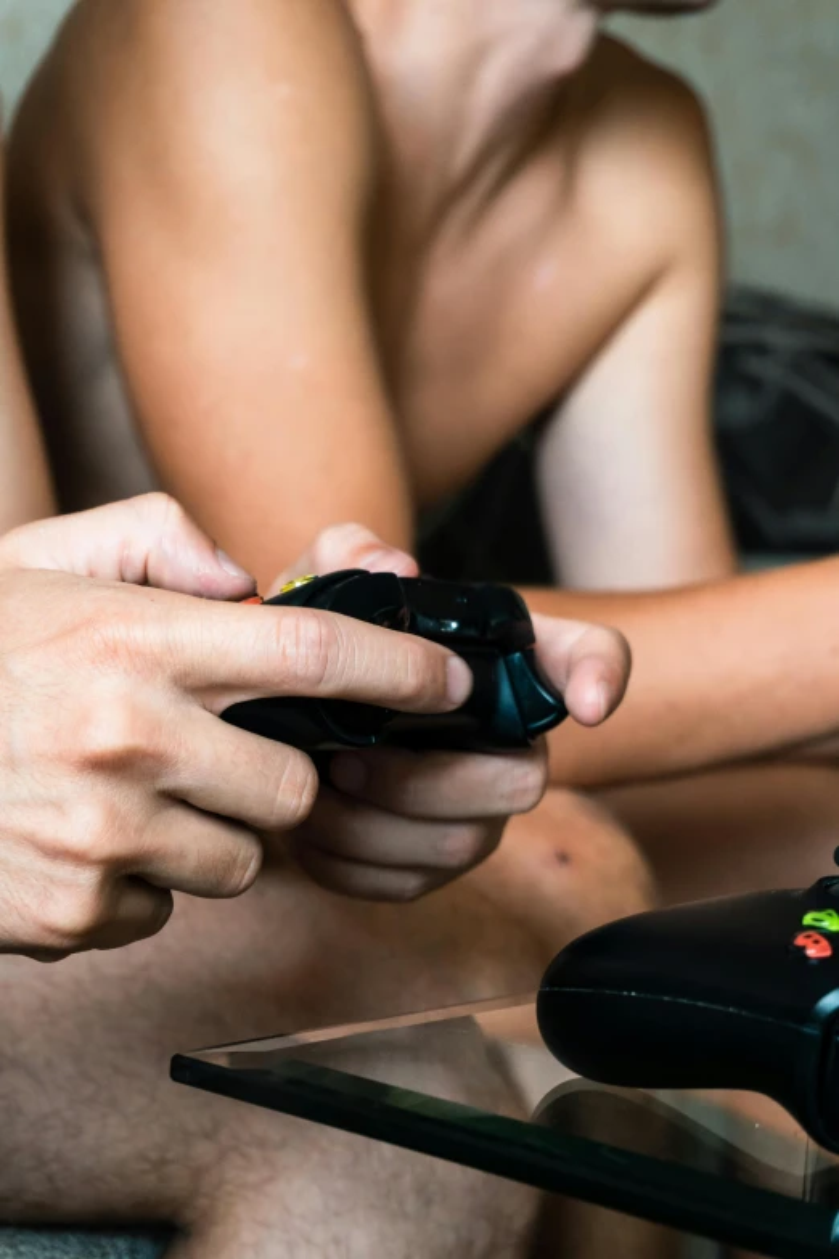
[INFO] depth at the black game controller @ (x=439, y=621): 25 inches
